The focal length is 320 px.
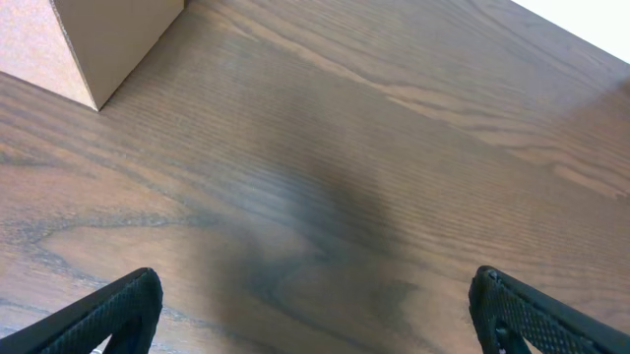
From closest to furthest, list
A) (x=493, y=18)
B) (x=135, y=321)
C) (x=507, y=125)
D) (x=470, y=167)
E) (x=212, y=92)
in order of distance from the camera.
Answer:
(x=135, y=321)
(x=212, y=92)
(x=470, y=167)
(x=507, y=125)
(x=493, y=18)

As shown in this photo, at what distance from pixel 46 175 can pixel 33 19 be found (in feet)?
0.307

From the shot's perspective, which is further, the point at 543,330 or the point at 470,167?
the point at 470,167

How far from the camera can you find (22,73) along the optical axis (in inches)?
8.41

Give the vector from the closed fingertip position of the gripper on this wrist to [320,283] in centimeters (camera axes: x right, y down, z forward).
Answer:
(0.6, 4.3, 13.5)

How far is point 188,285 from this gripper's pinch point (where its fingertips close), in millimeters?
137

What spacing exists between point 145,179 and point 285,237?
10.7cm

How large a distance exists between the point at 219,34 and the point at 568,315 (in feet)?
1.032

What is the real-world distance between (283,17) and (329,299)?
281 millimetres

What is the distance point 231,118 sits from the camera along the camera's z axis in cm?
26.3

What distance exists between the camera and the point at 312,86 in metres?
0.308

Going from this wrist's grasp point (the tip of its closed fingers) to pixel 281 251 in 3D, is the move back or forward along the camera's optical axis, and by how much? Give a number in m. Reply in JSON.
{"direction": "forward", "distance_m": 0.135}

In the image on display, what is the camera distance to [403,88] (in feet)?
1.145

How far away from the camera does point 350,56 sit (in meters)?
0.343

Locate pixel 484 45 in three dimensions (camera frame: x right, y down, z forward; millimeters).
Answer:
(243, -183, 446)

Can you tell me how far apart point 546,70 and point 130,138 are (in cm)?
55.9

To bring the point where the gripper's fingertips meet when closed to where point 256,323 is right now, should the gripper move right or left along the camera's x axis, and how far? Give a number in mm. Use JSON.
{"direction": "left", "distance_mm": 36}

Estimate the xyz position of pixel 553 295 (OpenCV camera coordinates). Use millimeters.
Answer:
(225, 112, 295)

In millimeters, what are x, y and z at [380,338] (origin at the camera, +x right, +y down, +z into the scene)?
(49, 117, 227)

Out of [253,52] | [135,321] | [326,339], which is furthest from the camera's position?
[253,52]

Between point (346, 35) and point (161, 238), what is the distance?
0.281 meters

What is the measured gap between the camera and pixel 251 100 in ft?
0.909

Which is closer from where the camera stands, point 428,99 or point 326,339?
point 326,339

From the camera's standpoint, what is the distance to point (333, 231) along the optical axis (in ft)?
0.821

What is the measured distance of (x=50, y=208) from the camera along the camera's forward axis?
19.5 centimetres

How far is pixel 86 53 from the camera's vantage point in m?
0.190

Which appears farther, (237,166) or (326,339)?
(237,166)
